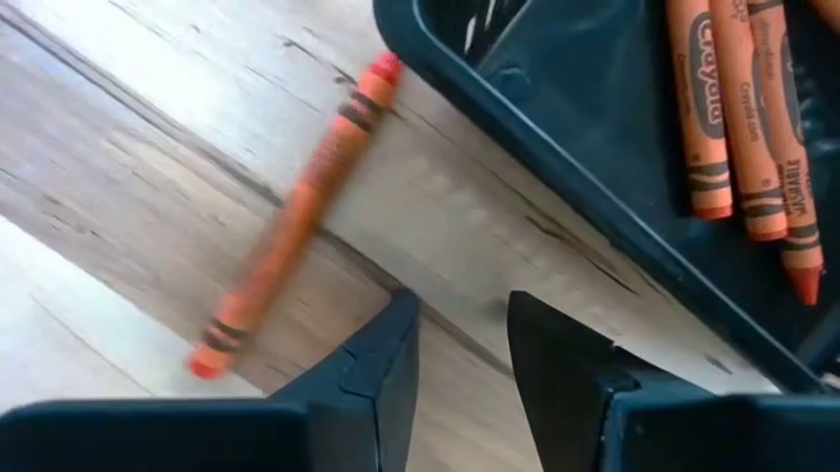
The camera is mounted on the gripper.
1. If the orange-red crayon at (246, 303) slides right in the image, does the sideways gap between it and the orange crayon at (801, 247) get smaller?
Yes
2. In which direction, left or right, would the orange-red crayon at (246, 303) travel across the frame if it were brought toward the middle?
Right
